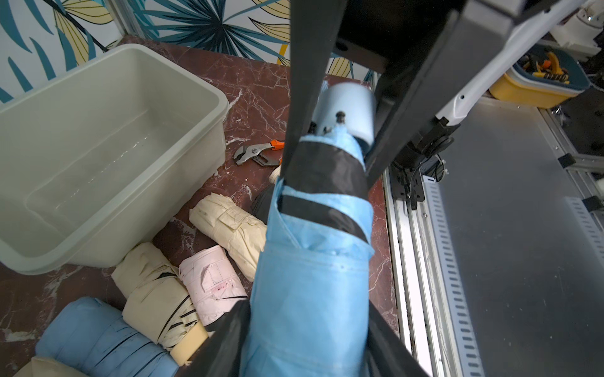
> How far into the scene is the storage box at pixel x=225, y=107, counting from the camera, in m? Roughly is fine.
0.32 metres or so.
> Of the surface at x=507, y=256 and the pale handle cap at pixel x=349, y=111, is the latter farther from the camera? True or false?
False.
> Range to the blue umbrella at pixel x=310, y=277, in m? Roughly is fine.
Maybe 0.07 metres.
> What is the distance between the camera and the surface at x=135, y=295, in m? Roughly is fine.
The surface at x=135, y=295 sits about 0.29 metres away.
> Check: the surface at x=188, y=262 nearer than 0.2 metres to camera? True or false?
False.
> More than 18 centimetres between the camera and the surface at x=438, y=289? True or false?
True.
